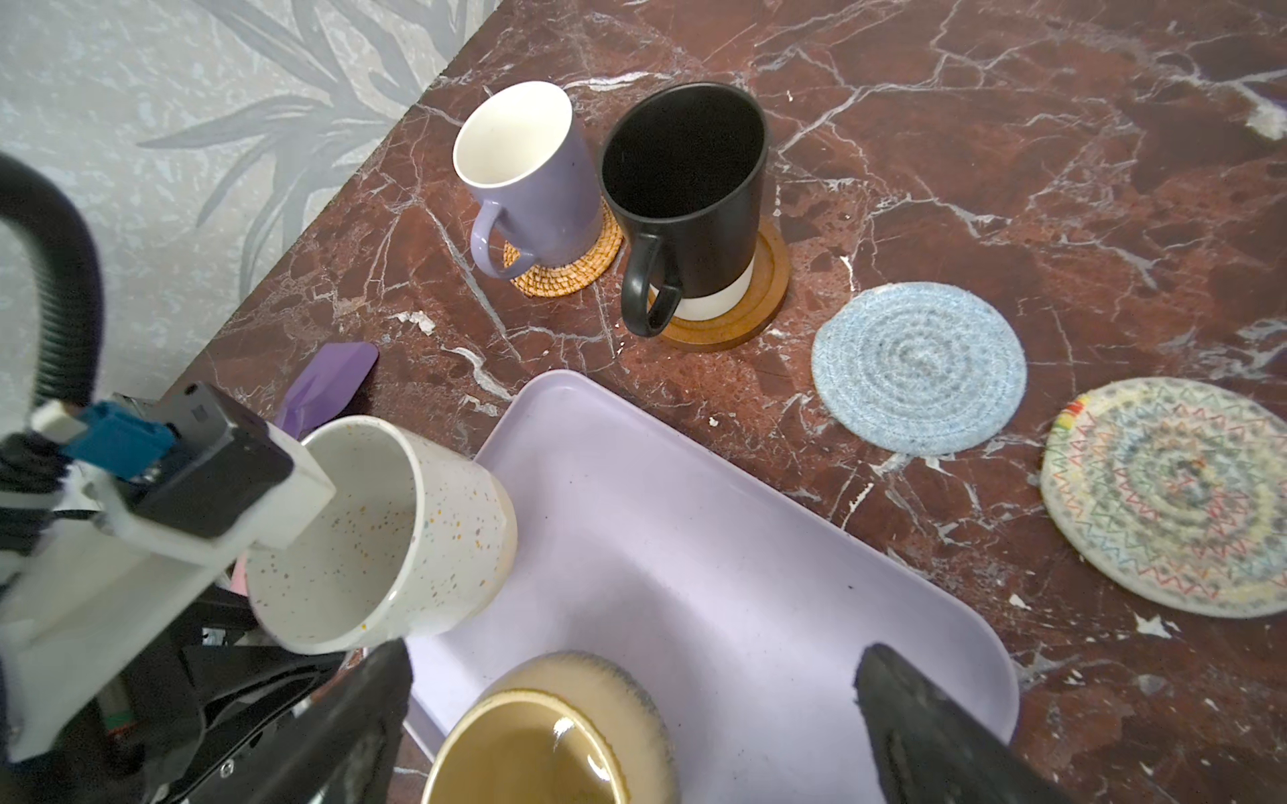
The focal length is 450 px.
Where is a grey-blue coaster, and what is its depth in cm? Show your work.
Location: (918, 356)
Endpoints: (919, 282), (919, 455)
Span in the image = 455 − 282 = 173 px
Real span ≈ 10.4 cm
Distance = focal length × real span / span in the image = 450 × 10.4 / 173 = 27.1 cm
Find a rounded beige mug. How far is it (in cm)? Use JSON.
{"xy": [386, 557], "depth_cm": 26.7}
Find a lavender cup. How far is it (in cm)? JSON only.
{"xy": [520, 155], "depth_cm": 35.4}
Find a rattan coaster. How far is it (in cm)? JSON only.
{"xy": [560, 280], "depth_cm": 36.3}
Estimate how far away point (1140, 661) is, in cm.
20.2
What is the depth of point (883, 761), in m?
0.08
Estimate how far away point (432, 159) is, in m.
0.47
